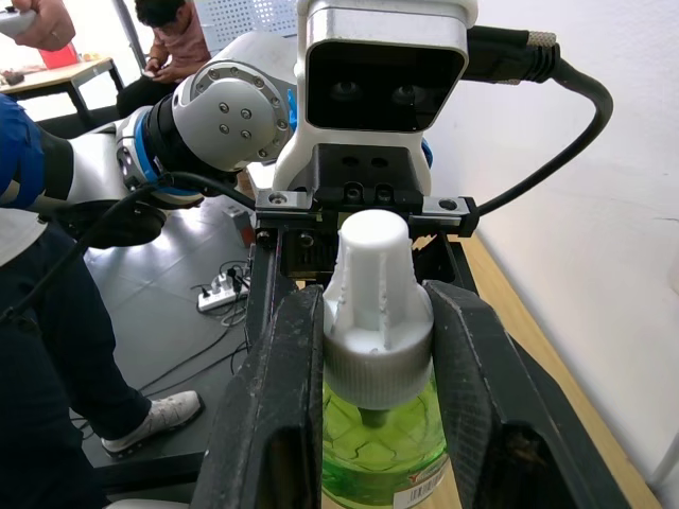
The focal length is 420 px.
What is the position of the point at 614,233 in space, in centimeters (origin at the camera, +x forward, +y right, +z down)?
(36.3, 24.3, -1.4)

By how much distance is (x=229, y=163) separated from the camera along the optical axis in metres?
0.245

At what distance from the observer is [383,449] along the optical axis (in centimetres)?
10.7

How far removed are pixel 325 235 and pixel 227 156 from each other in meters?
0.123

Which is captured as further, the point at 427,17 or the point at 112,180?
the point at 112,180

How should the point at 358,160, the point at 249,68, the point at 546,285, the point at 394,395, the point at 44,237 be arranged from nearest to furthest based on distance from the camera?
the point at 394,395
the point at 358,160
the point at 249,68
the point at 546,285
the point at 44,237

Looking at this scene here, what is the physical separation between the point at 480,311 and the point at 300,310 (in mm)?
35

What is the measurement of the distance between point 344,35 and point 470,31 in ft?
0.138

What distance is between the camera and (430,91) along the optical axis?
11.8cm

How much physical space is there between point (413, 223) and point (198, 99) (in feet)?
0.463

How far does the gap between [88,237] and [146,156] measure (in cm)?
6.0

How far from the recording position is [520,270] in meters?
0.513

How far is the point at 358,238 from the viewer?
8.3 centimetres

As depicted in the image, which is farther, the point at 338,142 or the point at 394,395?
the point at 338,142

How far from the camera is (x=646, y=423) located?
328mm

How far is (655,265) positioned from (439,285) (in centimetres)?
32.1

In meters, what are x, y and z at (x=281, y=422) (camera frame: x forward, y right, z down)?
(0.058, -0.008, 0.024)

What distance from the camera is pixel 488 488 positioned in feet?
0.216

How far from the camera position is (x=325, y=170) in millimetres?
137

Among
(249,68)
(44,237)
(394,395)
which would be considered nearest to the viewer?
(394,395)

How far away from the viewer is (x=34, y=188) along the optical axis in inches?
9.37

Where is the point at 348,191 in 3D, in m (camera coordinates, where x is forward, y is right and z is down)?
(0.136, 0.003, -0.019)
